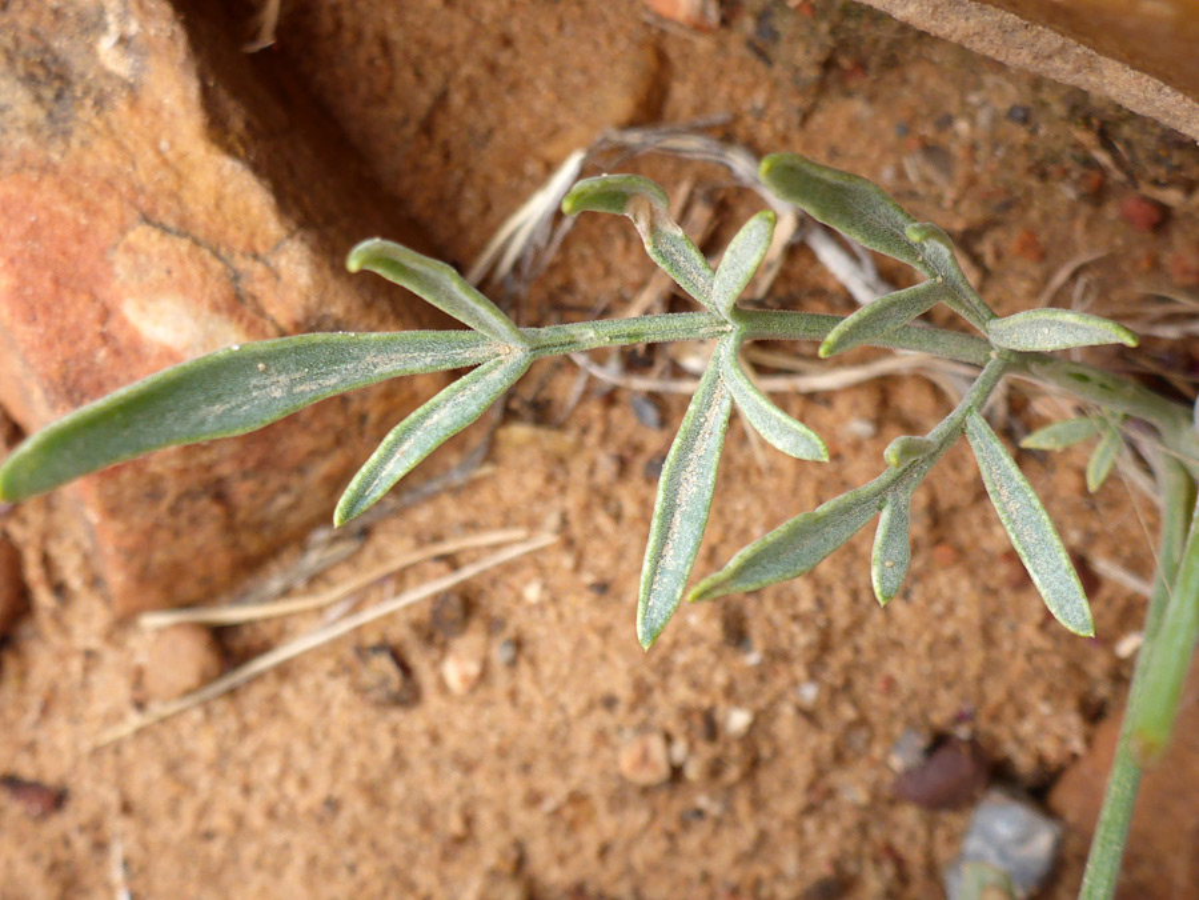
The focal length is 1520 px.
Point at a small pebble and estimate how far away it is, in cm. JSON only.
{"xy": [945, 776], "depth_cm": 10.4}
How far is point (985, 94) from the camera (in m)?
0.097
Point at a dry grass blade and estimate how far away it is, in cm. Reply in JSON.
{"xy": [319, 639], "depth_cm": 10.8}
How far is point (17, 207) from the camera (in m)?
0.092
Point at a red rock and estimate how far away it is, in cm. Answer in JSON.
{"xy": [180, 662], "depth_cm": 10.7}
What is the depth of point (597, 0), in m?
0.100
